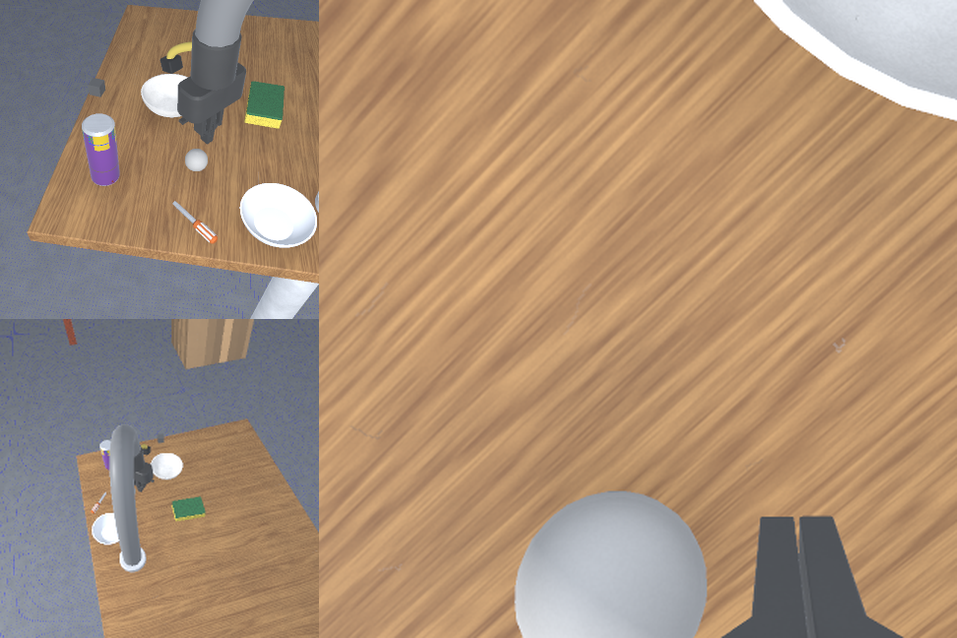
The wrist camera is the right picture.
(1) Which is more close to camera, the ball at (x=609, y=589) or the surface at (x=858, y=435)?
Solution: The ball at (x=609, y=589).
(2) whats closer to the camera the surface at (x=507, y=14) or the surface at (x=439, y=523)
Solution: The surface at (x=507, y=14).
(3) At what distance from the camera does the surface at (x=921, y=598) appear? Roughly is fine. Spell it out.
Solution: One hundred seventy-five millimetres.
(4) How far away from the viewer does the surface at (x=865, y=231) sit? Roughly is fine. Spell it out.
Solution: One hundred fifty millimetres.
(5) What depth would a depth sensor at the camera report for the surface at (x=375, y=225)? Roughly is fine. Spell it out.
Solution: One hundred fifty-nine millimetres.
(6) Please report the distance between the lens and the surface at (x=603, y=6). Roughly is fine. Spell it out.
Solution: One hundred forty-two millimetres.
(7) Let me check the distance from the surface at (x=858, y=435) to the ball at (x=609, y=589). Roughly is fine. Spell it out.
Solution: Seventy-one millimetres.
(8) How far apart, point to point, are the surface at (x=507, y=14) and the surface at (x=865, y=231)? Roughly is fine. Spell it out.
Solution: Eighty-eight millimetres.
